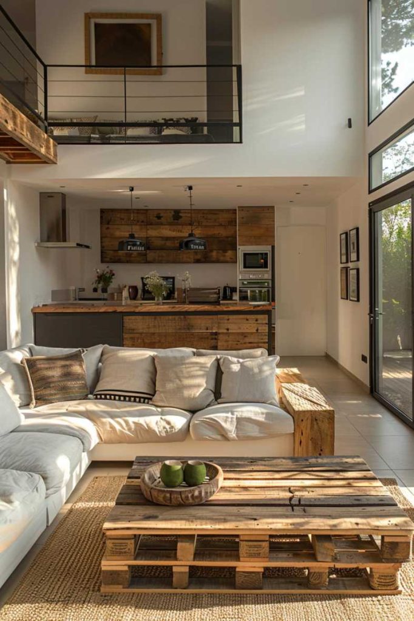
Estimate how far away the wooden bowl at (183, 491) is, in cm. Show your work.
Edges: (139, 483), (222, 483)
Real size ≈ 37.7 cm
Size in the image = 222 - 139 = 83 px
Focal length ≈ 570 px
Distance from the camera = focal length · real size / size in the image = 570 · 37.7 / 83 = 258.9 cm
